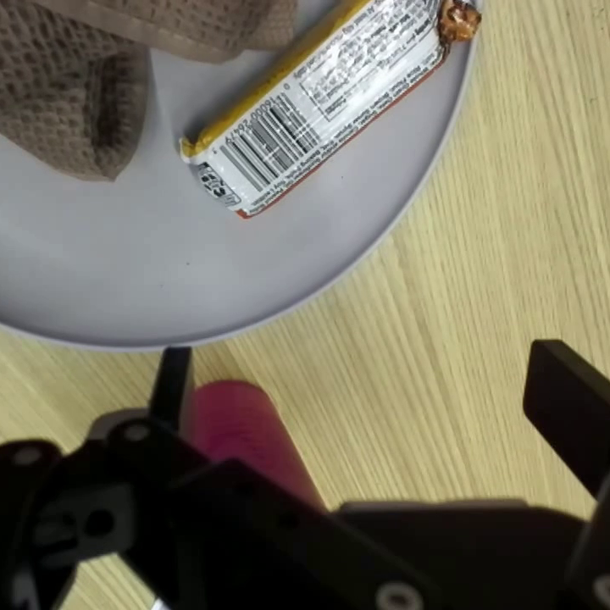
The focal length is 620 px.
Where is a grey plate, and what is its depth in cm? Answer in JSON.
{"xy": [204, 280], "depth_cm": 29.1}
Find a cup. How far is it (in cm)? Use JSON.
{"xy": [247, 432], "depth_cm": 29.0}
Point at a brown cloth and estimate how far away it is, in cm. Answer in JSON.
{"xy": [52, 92], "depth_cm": 21.2}
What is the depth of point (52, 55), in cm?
18.7
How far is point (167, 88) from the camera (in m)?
0.247
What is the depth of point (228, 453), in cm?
27.6
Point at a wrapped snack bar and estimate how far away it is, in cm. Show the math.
Location: (324, 102)
Edge pixels: (291, 50), (360, 132)
Size in pixels = √((360 − 291)² + (132 − 50)²) = 107 px
Real size ≈ 4.1 cm
Distance = focal length × real size / size in pixels = 620 × 4.1 / 107 = 23.8 cm
